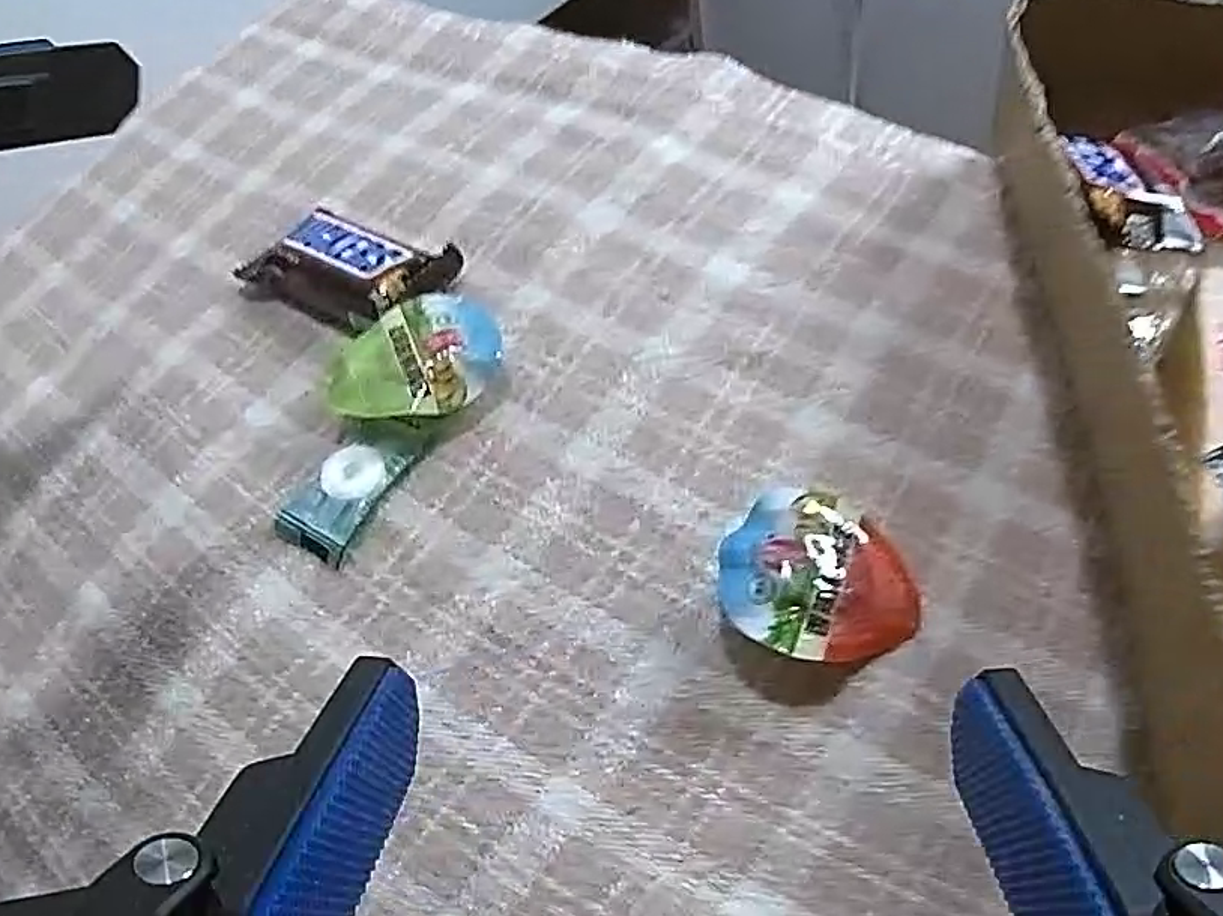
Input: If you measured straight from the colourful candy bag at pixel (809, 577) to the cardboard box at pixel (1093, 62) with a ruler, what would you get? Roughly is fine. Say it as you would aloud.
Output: twenty centimetres
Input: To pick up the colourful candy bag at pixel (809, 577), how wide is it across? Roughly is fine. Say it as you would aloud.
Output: four centimetres
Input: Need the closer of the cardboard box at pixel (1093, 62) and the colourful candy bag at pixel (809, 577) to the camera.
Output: the colourful candy bag
